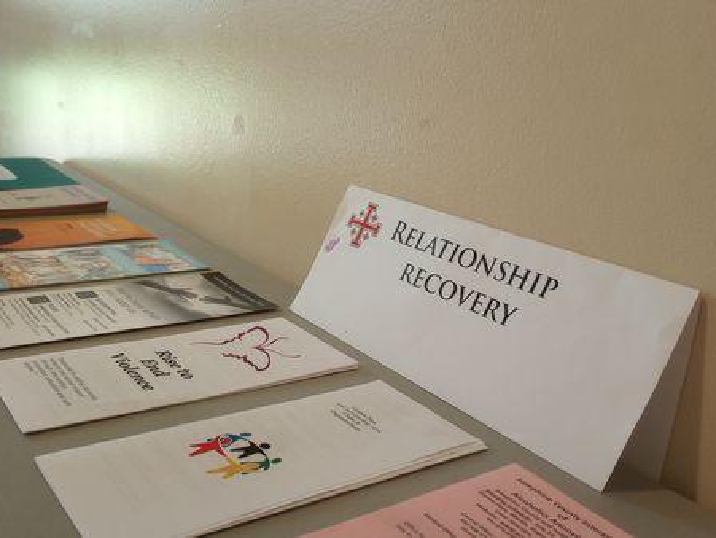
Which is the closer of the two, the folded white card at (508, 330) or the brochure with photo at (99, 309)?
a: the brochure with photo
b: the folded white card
b
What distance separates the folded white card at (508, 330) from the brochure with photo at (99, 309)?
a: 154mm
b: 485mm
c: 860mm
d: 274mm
d
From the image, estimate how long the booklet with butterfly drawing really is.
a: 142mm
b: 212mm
b
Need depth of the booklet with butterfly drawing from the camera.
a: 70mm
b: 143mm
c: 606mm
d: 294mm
c
